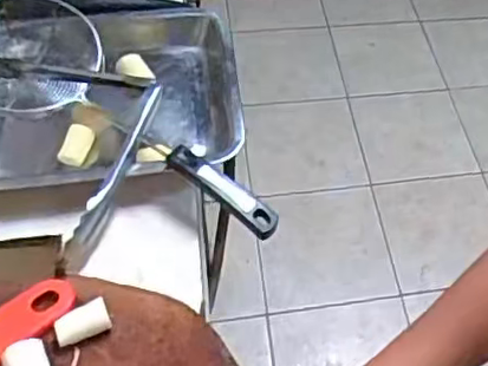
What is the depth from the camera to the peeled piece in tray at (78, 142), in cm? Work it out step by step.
Edge pixels: (85, 125), (68, 166)
True size across the view ~ 4.6 cm
Size in pixels = sqrt((85 - 68)**2 + (166 - 125)**2) = 44 px
Focal length ~ 670 px
Depth = focal length * true size / size in pixels = 670 * 4.6 / 44 = 70.0 cm
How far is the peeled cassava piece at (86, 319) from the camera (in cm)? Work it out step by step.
Edge pixels: (55, 336), (108, 312)
True size across the view ~ 4.8 cm
Size in pixels = sqrt((108 - 55)**2 + (336 - 312)**2) = 58 px
Depth = focal length * true size / size in pixels = 670 * 4.8 / 58 = 55.4 cm
